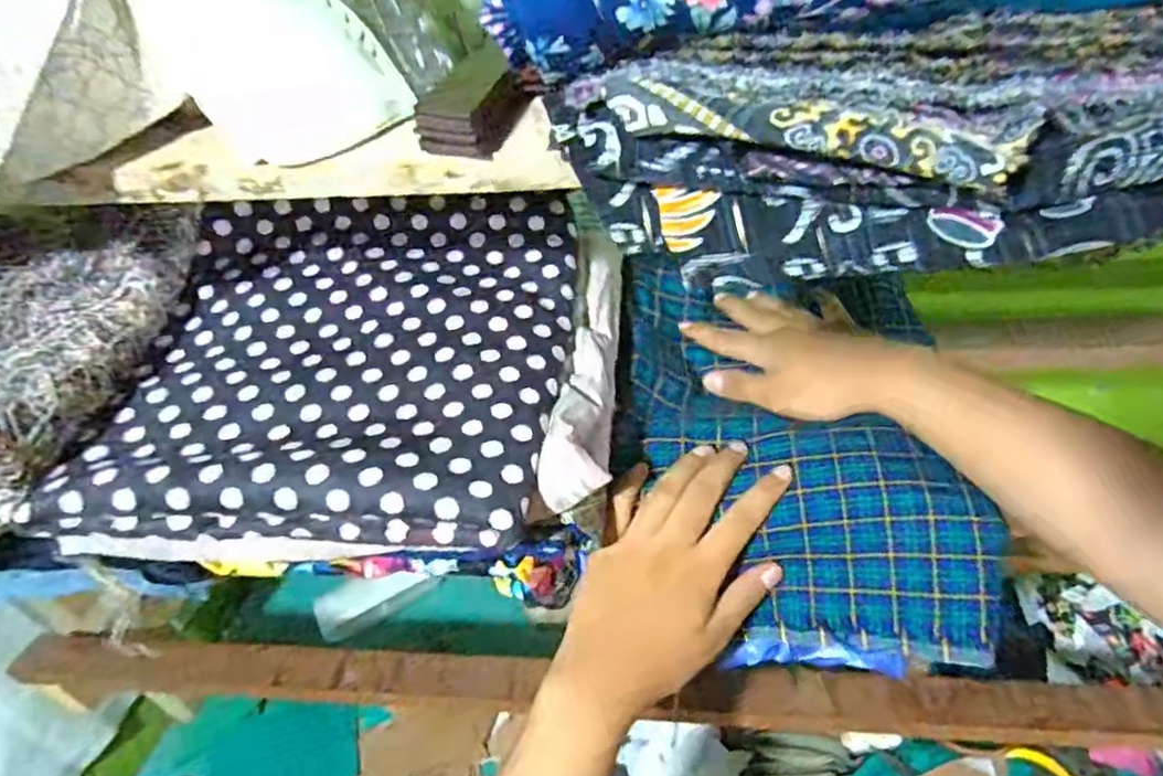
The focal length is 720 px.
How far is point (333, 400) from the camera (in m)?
0.361
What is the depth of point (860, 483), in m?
0.397
